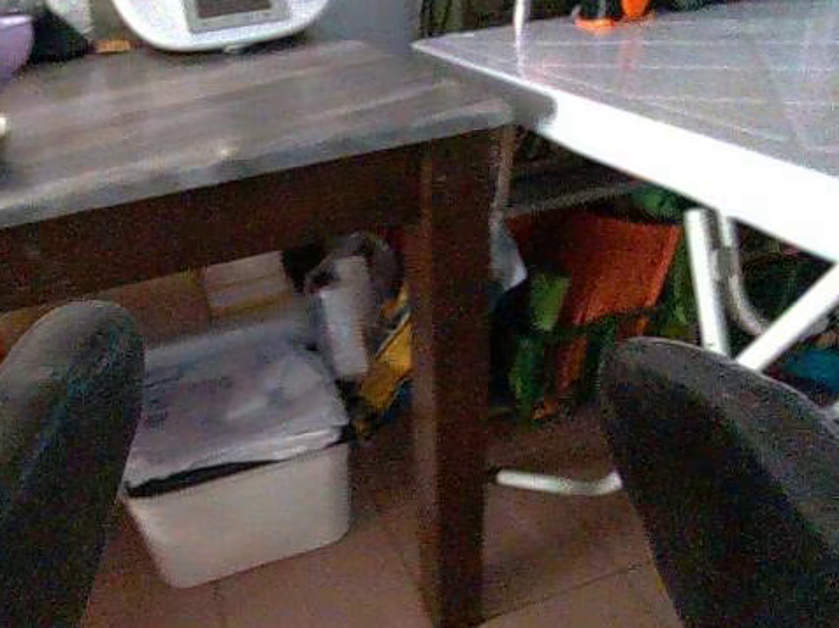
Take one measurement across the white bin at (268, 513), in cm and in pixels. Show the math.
Actual span ≈ 29.1 cm
Endpoints: (146, 540), (347, 497)
Span in the image = √((347 - 146)² + (540 - 497)²) = 206 px
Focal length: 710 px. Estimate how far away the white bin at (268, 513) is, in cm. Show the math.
Depth = focal length × actual span / span in the image = 710 × 29.1 / 206 = 100.3 cm
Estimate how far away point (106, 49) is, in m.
0.968
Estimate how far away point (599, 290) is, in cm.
108.3
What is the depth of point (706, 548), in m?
0.076
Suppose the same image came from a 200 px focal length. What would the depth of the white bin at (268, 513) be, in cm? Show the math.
Depth = focal length × actual span / span in the image = 200 × 29.1 / 206 = 28.3 cm
